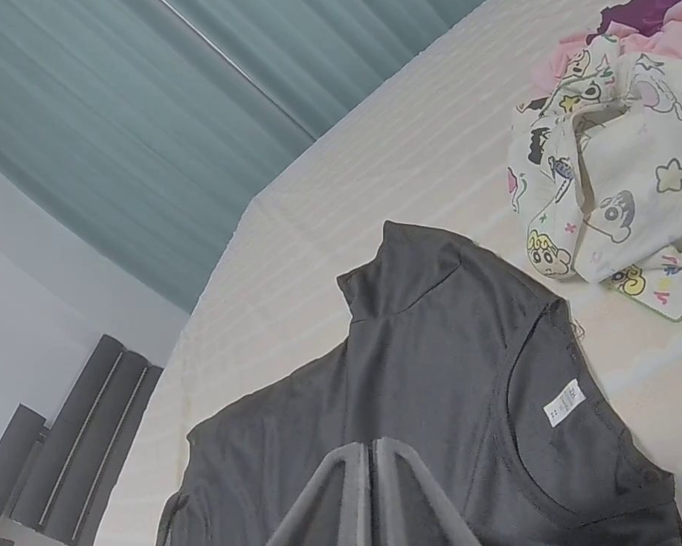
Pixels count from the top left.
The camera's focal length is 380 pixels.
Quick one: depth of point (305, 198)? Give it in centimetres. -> 103.3
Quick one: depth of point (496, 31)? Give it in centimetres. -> 75.7
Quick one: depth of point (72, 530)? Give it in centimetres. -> 148.6
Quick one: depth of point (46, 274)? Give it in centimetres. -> 204.9
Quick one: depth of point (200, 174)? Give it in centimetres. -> 195.8
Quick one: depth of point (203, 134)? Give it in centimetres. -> 180.1
